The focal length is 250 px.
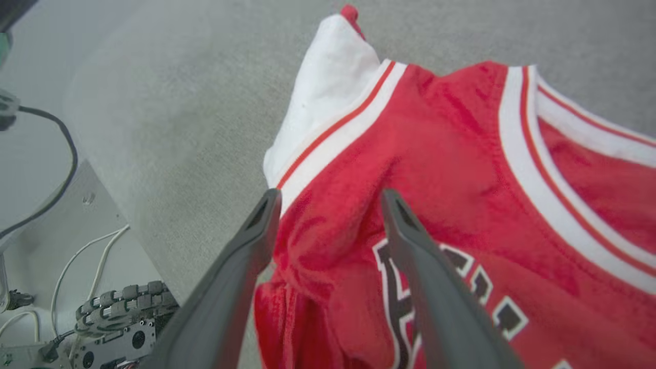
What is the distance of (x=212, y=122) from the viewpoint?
204 millimetres

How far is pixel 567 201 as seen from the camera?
0.350 feet

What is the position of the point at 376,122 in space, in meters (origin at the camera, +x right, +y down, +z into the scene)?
(0.028, -0.032, 0.137)

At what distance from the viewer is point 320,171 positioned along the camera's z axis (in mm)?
129

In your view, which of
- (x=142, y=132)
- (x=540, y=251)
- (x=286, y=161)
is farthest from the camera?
(x=142, y=132)

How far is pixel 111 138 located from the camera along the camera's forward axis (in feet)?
0.81

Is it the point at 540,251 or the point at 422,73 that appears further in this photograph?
the point at 422,73

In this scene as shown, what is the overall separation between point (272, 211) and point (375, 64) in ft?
0.41

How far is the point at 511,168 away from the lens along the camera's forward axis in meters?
0.12

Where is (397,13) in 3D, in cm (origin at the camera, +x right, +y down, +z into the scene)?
(5.7, -13.3, 19.5)

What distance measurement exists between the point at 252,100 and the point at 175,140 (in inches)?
3.07

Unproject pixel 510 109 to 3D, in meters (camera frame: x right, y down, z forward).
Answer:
(0.098, -0.038, 0.130)

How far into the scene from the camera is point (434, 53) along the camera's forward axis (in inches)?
6.67

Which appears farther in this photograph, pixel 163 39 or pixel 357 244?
pixel 163 39

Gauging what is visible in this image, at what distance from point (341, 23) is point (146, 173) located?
19.8cm

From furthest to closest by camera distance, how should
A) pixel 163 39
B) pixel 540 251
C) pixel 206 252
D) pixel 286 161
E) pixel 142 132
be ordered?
pixel 163 39 > pixel 142 132 > pixel 206 252 > pixel 286 161 > pixel 540 251

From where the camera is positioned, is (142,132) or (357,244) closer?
(357,244)

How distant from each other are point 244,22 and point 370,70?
157 mm

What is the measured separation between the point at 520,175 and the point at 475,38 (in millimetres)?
108

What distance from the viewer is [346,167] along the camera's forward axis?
128 millimetres

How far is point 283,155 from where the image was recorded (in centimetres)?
14.9

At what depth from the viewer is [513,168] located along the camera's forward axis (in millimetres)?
119

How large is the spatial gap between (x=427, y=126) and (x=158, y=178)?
0.688 feet
